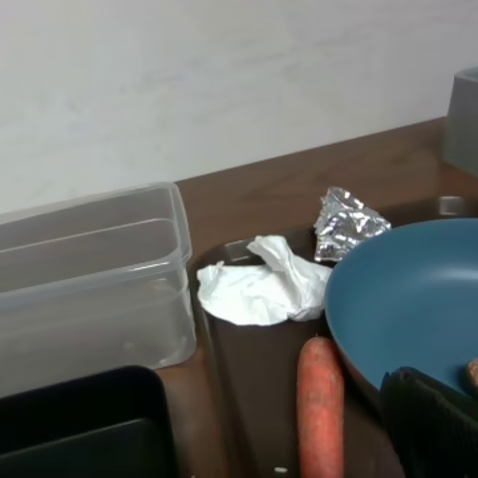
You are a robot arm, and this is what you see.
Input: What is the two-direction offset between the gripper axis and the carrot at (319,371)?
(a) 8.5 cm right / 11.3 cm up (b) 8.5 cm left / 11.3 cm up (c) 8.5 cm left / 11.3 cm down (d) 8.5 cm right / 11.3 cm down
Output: (d) 8.5 cm right / 11.3 cm down
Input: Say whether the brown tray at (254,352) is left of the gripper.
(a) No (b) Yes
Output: (a) No
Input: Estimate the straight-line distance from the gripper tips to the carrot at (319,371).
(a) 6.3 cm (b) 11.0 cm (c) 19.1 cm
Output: (c) 19.1 cm
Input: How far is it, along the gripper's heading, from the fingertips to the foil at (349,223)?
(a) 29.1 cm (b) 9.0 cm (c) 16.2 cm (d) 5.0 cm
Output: (a) 29.1 cm
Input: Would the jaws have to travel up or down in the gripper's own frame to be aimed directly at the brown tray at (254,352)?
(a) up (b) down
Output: (b) down
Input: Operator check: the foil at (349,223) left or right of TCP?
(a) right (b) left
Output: (a) right
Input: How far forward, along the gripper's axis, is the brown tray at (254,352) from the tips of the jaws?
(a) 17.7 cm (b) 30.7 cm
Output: (a) 17.7 cm
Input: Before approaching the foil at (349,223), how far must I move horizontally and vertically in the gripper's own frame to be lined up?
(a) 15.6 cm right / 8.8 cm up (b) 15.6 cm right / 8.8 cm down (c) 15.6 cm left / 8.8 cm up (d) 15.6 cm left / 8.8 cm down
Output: (b) 15.6 cm right / 8.8 cm down
